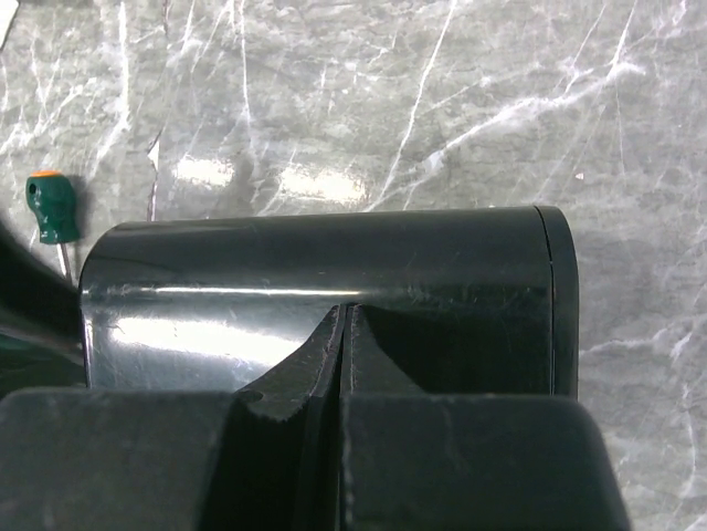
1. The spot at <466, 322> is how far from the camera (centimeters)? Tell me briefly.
The camera sees the spot at <466, 322> at a depth of 14.8 cm.
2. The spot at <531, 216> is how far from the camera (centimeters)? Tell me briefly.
The camera sees the spot at <531, 216> at a depth of 15.6 cm.
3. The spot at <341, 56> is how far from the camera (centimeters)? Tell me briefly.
The camera sees the spot at <341, 56> at a depth of 32.7 cm.
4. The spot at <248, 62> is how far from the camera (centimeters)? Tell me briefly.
The camera sees the spot at <248, 62> at a depth of 34.1 cm.
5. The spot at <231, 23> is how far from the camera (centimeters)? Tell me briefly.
The camera sees the spot at <231, 23> at a depth of 34.0 cm.
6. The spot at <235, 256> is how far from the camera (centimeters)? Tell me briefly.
The camera sees the spot at <235, 256> at a depth of 16.7 cm.
